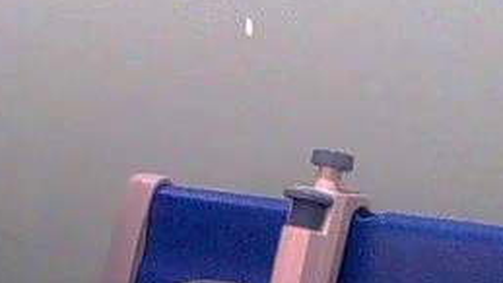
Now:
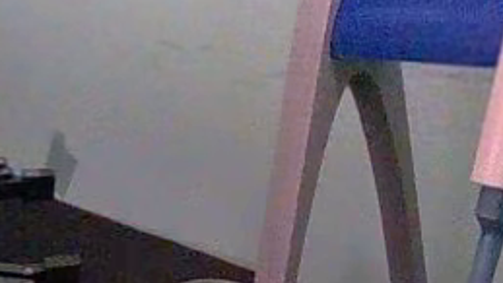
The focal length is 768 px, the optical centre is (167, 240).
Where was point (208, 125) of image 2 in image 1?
out of view
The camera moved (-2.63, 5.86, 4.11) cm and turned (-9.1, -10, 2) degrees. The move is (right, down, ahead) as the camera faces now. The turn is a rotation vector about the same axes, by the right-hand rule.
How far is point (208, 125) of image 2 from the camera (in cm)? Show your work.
Match in image 1: out of view, so can't triangulate
Depth by eye: about 66.2 cm
